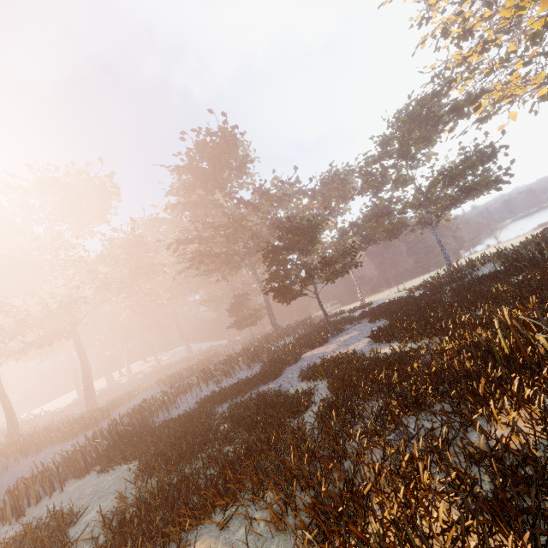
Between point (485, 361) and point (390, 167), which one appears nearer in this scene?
point (485, 361)

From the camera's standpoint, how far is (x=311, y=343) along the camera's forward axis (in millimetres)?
18797

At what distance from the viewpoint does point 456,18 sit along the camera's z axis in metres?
27.0

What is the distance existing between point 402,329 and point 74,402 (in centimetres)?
6466

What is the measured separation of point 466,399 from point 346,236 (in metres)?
33.2

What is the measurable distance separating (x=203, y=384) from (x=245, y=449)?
17.3 meters

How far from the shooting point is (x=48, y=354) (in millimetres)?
51969

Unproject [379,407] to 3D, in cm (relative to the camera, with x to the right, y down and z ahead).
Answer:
(232, 292, 601)

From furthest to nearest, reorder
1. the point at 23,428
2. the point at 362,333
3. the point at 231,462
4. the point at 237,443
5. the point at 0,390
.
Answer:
the point at 23,428, the point at 0,390, the point at 362,333, the point at 237,443, the point at 231,462

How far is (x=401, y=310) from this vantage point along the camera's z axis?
16.3 metres

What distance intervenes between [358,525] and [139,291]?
2162 inches

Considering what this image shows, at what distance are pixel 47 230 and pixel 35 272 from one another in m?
7.70

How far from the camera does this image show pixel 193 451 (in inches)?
342

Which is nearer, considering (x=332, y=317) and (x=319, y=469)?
(x=319, y=469)

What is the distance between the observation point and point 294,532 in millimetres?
3809

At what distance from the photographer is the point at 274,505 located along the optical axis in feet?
15.6

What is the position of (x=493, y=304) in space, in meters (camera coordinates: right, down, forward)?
(8.27, 1.14, 10.32)

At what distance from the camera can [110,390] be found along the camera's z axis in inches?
1973

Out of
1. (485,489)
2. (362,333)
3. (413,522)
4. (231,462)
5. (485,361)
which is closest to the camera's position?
(413,522)

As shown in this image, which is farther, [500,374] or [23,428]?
[23,428]

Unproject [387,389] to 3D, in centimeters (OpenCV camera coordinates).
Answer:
(287, 291, 693)

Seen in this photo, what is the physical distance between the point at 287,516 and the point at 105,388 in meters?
68.8

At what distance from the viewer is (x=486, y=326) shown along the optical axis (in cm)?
801
